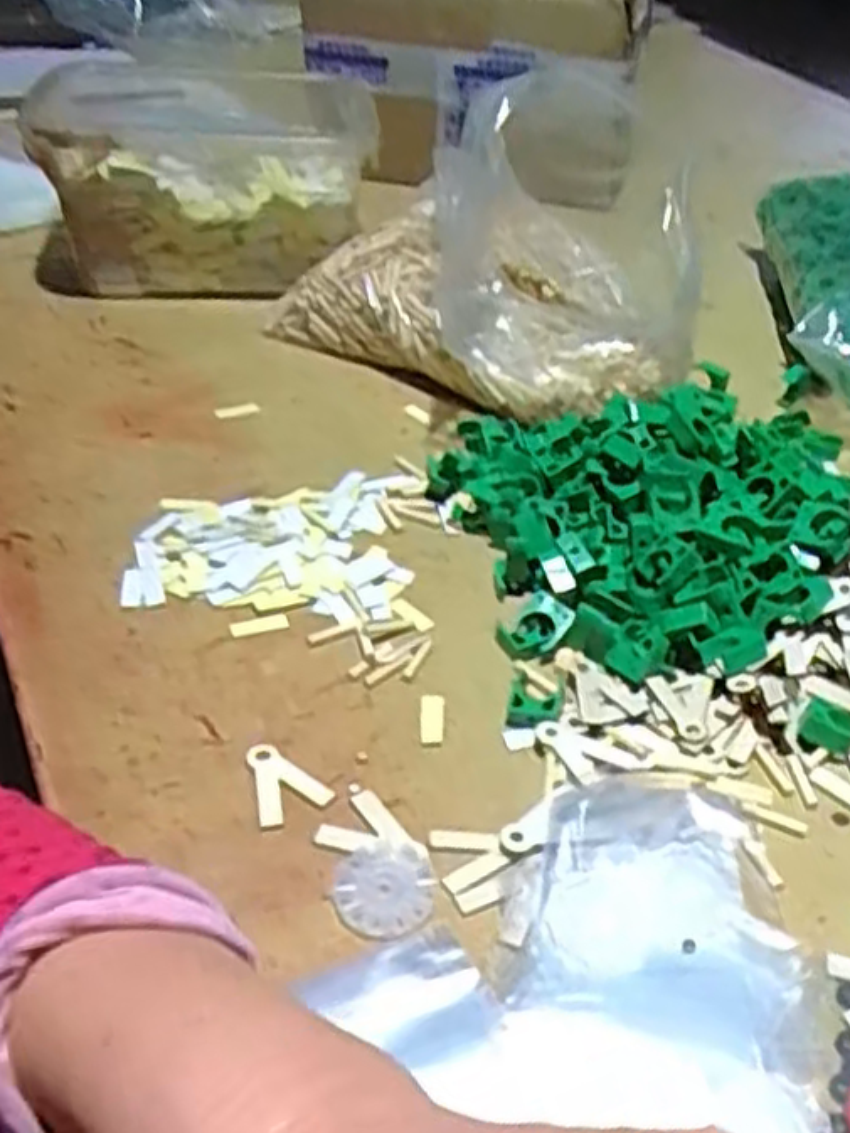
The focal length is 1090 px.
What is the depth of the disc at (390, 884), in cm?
42.6
